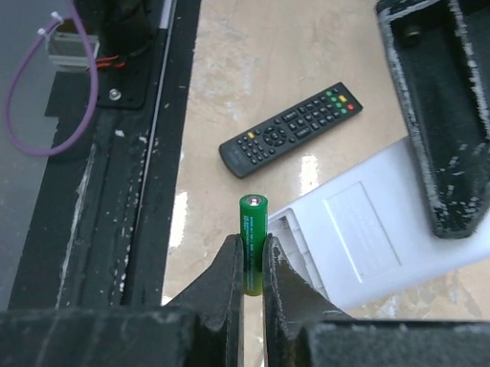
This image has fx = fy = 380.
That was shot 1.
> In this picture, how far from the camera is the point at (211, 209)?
42.2 cm
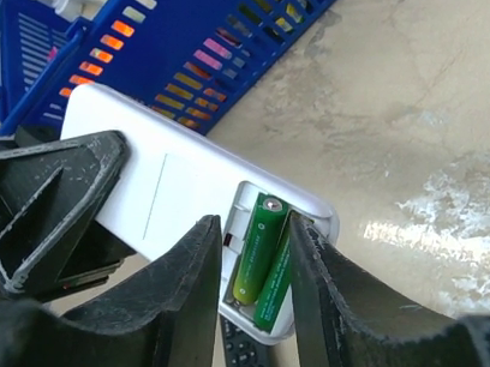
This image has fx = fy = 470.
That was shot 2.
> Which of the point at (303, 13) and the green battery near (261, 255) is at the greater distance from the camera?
The point at (303, 13)
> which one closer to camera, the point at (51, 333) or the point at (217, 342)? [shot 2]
The point at (51, 333)
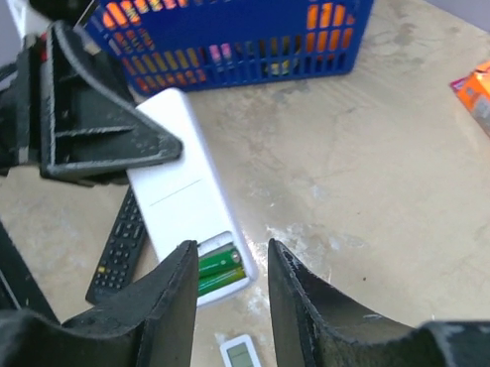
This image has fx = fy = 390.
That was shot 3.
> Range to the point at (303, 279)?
10.0 cm
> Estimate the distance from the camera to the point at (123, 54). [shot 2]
43.0 cm
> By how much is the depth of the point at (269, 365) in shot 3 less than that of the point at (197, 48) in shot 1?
9.9 cm
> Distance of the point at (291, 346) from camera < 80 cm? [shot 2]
Yes
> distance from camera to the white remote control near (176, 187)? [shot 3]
23.0 cm
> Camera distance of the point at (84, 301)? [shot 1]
37.9 cm
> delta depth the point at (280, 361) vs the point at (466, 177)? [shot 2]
5.8 cm
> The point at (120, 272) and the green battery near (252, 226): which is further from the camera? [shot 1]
The point at (120, 272)
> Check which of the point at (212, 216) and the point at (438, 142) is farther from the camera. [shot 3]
The point at (438, 142)
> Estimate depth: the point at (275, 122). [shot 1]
43.9 cm
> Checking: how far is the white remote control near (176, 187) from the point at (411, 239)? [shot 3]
32.5 cm
